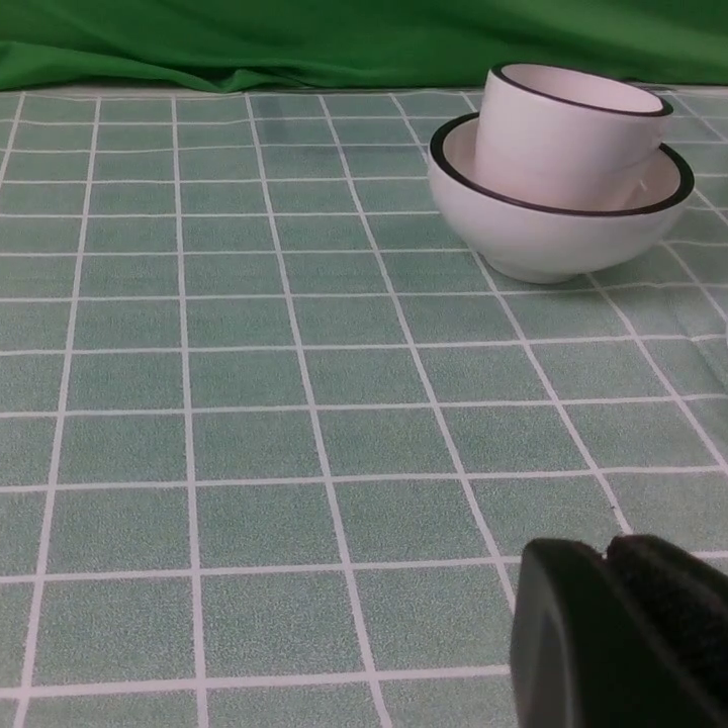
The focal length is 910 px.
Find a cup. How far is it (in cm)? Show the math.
Pixel: (570, 122)
Edges: (480, 120), (652, 159)
Size in pixels = √((652 - 480)² + (159 - 120)²) = 176 px
Actual size ≈ 7.2 cm
Distance from the camera = focal length × actual size / size in pixels = 910 × 7.2 / 176 = 37.2 cm
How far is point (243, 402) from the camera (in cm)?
35.1
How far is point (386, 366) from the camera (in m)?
0.371
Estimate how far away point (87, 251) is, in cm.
43.7
